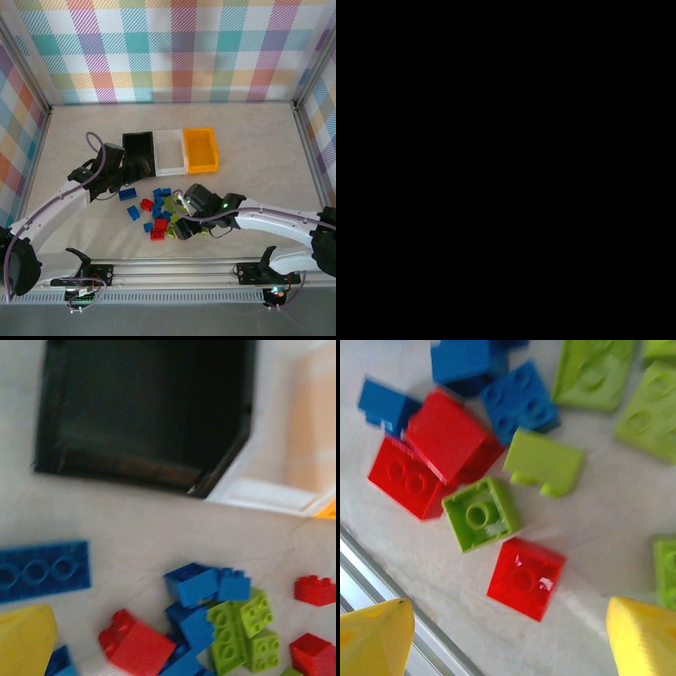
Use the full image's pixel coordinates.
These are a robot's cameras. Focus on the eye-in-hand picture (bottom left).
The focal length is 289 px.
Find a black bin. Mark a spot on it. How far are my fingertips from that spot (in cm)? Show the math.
Where the fingertips would meet: at (196, 619), depth: about 9.3 cm
Black bin: at (147, 407), depth: about 23.0 cm
Forward = object depth - fingertip depth = 23.0 - 9.3 = 13.7 cm
Right of the fingertips: about -3.8 cm
Down from the fingertips: about -11.8 cm
Straight-line distance = sqrt(forward^2 + right^2 + down^2) = sqrt(13.7^2 + (-3.8)^2 + (-11.8)^2) = 18.5 cm
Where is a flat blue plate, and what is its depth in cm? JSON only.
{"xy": [29, 572], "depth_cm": 17.4}
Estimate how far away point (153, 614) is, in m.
0.234
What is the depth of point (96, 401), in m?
0.211
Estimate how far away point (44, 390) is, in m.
0.137
